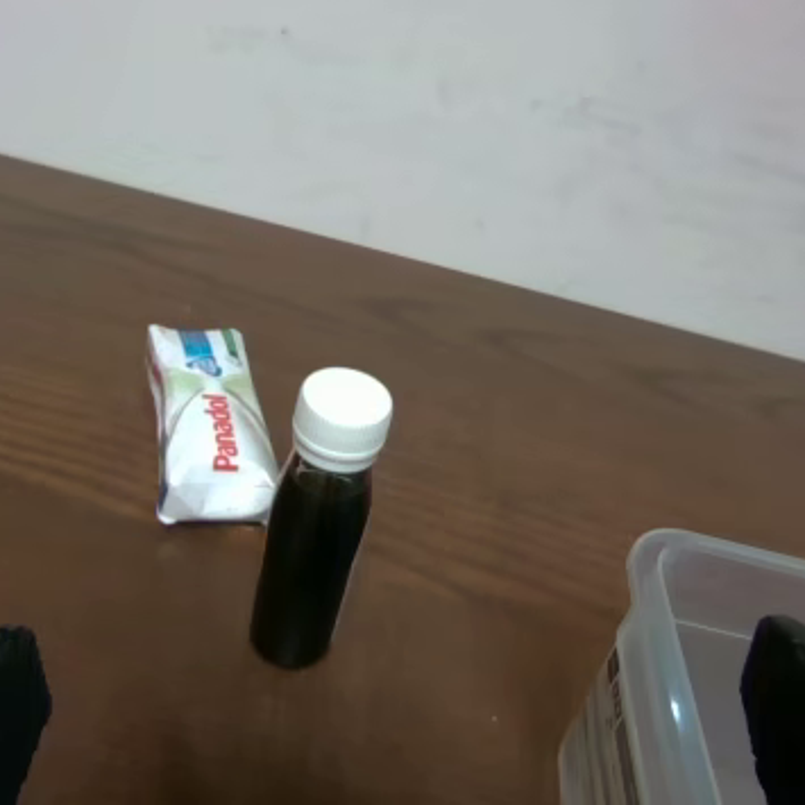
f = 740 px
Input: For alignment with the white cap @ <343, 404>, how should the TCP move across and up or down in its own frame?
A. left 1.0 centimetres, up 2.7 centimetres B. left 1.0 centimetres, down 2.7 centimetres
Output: B
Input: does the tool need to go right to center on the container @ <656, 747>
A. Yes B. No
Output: A
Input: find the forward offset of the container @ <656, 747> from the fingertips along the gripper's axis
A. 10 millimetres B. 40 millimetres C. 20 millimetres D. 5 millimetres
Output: B
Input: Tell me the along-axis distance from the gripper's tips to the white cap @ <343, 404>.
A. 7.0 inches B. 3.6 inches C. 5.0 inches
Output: C
